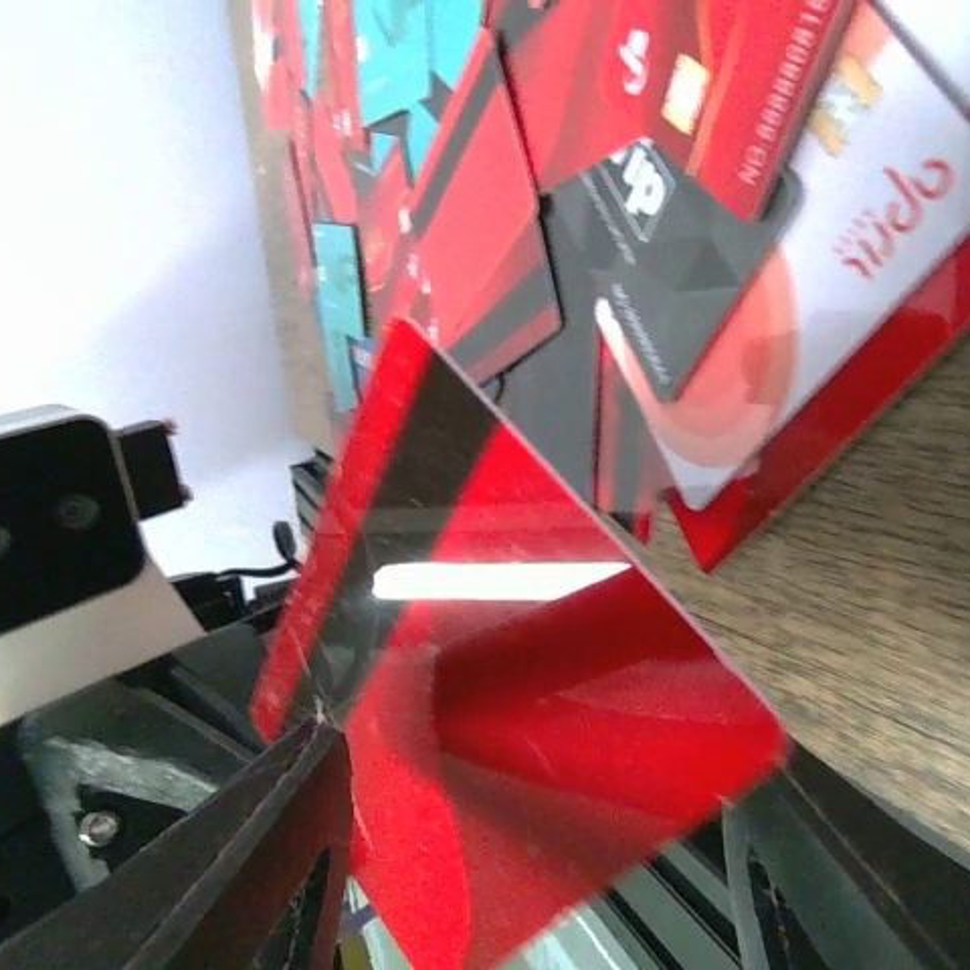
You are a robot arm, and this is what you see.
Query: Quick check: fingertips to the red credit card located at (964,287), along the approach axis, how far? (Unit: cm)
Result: 3.0
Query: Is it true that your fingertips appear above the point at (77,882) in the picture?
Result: yes
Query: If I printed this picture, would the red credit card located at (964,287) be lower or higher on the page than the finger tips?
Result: higher
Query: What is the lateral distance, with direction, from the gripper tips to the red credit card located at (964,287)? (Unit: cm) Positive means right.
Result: +5.4
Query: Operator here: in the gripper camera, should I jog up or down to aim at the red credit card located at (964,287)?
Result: up
